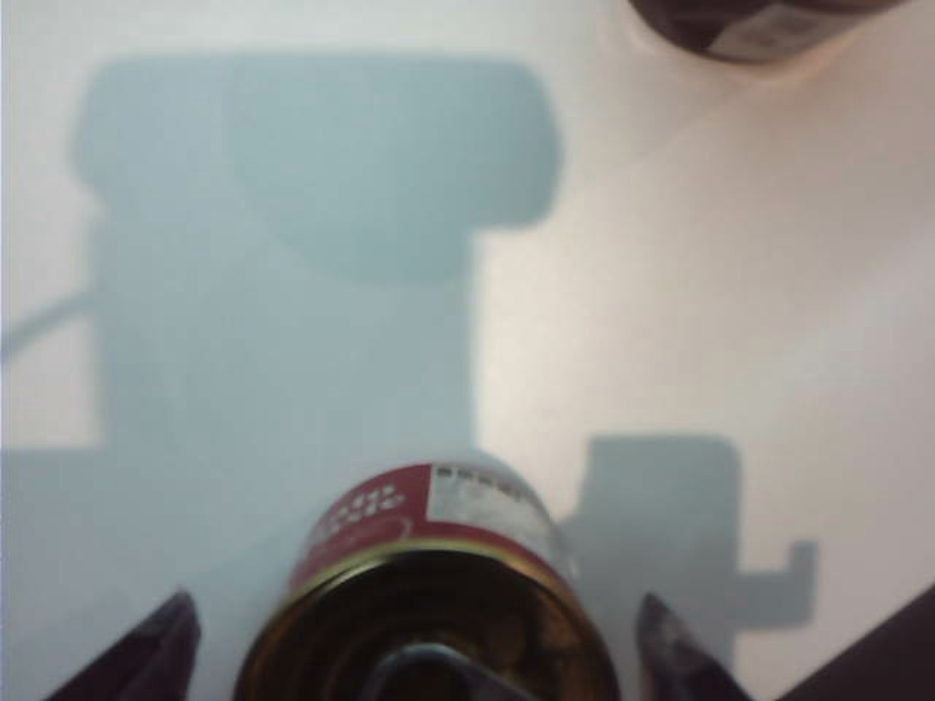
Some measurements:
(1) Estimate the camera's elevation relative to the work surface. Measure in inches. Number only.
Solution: 5
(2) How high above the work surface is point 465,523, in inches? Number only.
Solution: 1
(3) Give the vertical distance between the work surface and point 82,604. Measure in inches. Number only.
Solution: 0
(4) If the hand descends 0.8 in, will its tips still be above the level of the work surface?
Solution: yes
